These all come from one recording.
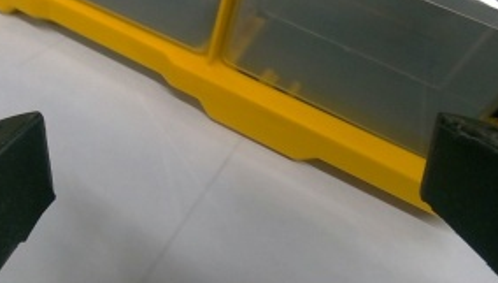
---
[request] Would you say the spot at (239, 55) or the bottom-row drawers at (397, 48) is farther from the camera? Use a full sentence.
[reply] Comparing how far the spot at (239, 55) and the bottom-row drawers at (397, 48) are from the camera, the farther is the spot at (239, 55).
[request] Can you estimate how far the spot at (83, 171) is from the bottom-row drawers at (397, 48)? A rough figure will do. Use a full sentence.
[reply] A straight line from the bottom-row drawers at (397, 48) to the spot at (83, 171) would be 137 mm long.
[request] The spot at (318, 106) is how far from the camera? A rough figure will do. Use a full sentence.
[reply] In camera coordinates, the spot at (318, 106) has a depth of 183 mm.
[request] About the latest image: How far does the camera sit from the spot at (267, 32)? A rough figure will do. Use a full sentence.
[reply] The distance from the camera to the spot at (267, 32) is 168 mm.
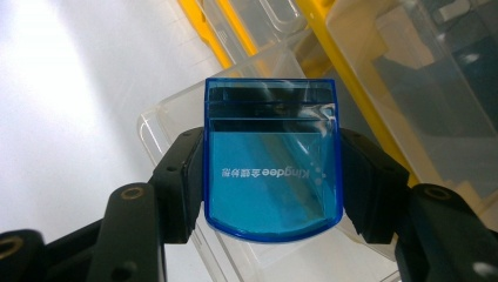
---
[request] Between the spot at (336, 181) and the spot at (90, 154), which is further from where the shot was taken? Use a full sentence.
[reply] Of the spot at (90, 154) and the spot at (336, 181), the more remote from the camera is the spot at (90, 154).
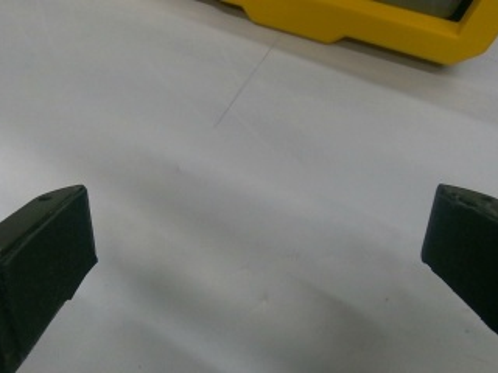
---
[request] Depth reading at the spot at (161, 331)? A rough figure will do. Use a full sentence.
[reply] In this image, the depth of the spot at (161, 331) is roughly 104 mm.
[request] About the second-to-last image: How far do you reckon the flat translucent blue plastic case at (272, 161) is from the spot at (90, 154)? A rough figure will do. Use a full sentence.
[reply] From the flat translucent blue plastic case at (272, 161) to the spot at (90, 154) it is 279 mm.
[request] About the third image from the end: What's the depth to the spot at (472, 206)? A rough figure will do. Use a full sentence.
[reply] The spot at (472, 206) appears at a camera distance of 85 mm.
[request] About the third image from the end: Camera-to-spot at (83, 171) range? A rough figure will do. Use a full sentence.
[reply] The image puts the spot at (83, 171) at a depth of 156 mm.
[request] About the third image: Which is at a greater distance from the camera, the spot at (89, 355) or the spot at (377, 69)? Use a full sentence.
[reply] From the camera's viewpoint, the farther of the spot at (89, 355) and the spot at (377, 69) is the spot at (377, 69).
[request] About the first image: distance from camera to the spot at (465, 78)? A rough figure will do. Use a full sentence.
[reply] The spot at (465, 78) has a depth from the camera of 151 mm.
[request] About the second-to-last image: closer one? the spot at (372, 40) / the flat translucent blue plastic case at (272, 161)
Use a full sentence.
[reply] Between the spot at (372, 40) and the flat translucent blue plastic case at (272, 161), the one more in the foreground is the flat translucent blue plastic case at (272, 161).
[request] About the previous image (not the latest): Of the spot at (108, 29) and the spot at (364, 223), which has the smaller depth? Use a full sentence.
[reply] Between the spot at (364, 223) and the spot at (108, 29), the nearer to the camera turns out to be the spot at (364, 223).
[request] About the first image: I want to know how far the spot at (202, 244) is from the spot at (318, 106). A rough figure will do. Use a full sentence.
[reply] The vector from the spot at (202, 244) to the spot at (318, 106) has a length of 83 mm.
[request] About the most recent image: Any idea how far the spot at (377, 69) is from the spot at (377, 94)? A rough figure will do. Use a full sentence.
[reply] The 3D distance between the spot at (377, 69) and the spot at (377, 94) comes to 23 mm.
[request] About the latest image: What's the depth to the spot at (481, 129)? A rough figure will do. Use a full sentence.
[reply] Seen from the camera, the spot at (481, 129) lies at a depth of 176 mm.
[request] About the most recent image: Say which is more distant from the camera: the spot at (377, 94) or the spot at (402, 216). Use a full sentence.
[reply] Between the spot at (402, 216) and the spot at (377, 94), the one that lies farther from the camera is the spot at (377, 94).
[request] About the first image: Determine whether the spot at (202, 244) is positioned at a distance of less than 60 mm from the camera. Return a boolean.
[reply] false
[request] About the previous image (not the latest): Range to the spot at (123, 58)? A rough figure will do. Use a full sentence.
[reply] The depth of the spot at (123, 58) is 306 mm.
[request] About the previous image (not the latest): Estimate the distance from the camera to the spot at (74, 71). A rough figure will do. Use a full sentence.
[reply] The distance between the lens and the spot at (74, 71) is 297 mm.
